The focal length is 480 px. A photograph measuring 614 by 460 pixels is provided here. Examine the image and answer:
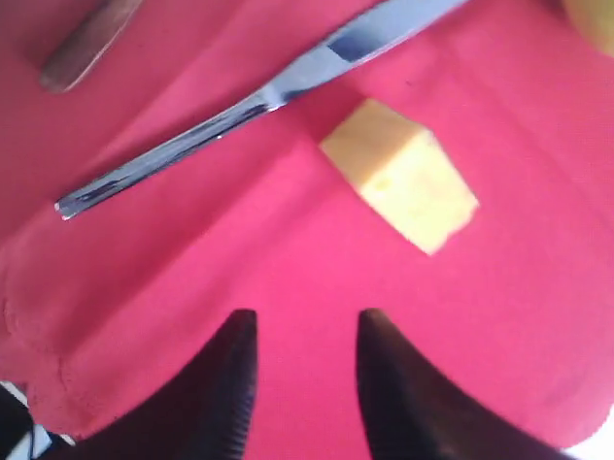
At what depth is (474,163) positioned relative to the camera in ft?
0.714

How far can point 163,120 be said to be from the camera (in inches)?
8.34

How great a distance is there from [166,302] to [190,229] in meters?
0.038

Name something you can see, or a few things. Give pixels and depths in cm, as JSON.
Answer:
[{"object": "knife", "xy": [259, 99], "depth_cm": 20.9}, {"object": "cheese", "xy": [403, 176], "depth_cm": 17.9}]

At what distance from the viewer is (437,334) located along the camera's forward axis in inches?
9.30

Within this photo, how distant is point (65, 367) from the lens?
0.771 feet

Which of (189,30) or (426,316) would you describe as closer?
(189,30)

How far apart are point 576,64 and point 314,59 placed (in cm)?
11.4

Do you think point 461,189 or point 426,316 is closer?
point 461,189

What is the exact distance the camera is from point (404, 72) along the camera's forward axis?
0.208 meters

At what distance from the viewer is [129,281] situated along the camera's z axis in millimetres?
227

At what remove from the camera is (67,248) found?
22.3cm

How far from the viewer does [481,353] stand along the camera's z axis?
0.784 ft

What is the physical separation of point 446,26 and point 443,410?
177 mm

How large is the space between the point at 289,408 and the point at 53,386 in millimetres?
115

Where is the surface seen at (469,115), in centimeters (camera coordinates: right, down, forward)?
(7.2, -5.1, 21.3)

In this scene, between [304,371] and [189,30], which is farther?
[304,371]

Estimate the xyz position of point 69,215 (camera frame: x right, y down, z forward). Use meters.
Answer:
(-0.108, -0.007, 0.219)
